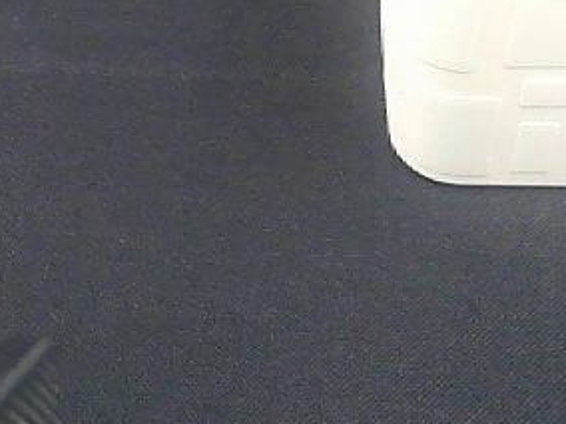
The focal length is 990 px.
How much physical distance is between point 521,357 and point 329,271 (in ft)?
0.272

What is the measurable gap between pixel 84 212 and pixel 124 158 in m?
0.033

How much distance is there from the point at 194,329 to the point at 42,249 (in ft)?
0.252

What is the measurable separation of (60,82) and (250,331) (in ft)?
0.549

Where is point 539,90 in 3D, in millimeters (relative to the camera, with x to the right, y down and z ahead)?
(98, -46, 376)

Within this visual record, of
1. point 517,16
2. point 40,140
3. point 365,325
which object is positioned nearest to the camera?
point 517,16

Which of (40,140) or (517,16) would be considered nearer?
(517,16)

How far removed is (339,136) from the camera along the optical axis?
455 millimetres

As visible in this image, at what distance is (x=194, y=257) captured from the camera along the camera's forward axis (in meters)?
0.418

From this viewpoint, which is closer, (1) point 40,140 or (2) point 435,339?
(2) point 435,339

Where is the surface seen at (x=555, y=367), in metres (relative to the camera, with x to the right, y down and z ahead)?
(0.104, 0.059, 0.383)

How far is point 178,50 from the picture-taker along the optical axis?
1.611ft

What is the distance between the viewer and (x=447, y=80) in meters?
0.376

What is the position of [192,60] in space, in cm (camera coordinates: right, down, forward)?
(-4.5, -7.4, 48.7)

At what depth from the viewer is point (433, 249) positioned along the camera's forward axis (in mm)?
416

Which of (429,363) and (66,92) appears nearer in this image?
(429,363)

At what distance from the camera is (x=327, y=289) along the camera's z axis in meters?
0.407

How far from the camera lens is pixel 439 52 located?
0.364 m

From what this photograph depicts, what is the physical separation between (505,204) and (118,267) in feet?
0.546

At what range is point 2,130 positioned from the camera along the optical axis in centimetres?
46.4

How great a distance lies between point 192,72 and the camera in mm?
482

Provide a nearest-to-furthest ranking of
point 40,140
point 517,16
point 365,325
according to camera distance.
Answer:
1. point 517,16
2. point 365,325
3. point 40,140

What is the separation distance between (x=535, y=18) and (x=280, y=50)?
17.1 centimetres
